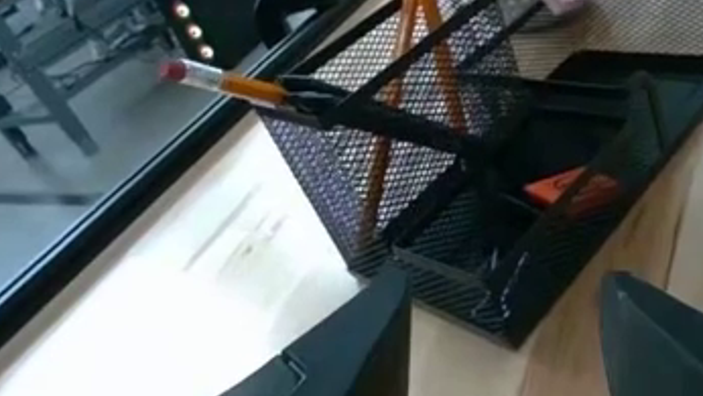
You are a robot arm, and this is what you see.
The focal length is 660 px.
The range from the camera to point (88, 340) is 39.3 centimetres.
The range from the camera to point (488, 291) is 24.5 centimetres.
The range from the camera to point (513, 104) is 30.6 centimetres.
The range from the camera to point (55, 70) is 389.3 centimetres.
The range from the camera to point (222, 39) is 383.1 centimetres.
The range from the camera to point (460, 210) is 30.2 centimetres.
